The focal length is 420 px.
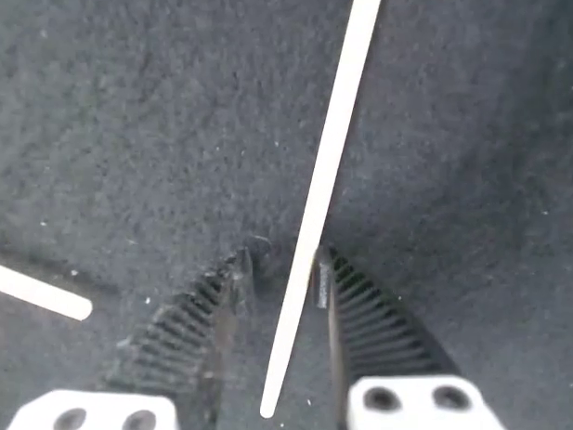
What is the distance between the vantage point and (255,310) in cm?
12.7

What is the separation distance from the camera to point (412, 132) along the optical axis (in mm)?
110

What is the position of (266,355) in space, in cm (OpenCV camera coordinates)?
(-0.6, 4.4, 13.3)

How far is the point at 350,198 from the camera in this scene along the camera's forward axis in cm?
11.6

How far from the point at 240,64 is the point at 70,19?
4.1 cm

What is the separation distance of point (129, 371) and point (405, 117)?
0.286 ft

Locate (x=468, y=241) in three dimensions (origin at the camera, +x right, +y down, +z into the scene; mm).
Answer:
(52, 8, 121)

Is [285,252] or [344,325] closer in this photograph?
[344,325]

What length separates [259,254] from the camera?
12.1cm

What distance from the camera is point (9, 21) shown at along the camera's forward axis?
99 mm

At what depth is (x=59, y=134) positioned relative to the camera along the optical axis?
108mm

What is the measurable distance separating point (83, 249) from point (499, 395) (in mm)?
137

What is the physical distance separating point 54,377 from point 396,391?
4.41 inches

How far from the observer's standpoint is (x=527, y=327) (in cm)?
13.1

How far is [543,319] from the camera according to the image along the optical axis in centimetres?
13.0

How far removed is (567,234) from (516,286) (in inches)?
0.80

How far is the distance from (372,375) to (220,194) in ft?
0.196

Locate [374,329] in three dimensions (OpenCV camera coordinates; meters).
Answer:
(0.020, 0.025, 0.095)

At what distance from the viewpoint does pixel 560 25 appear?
4.01 inches

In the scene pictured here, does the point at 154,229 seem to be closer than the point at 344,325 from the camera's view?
No
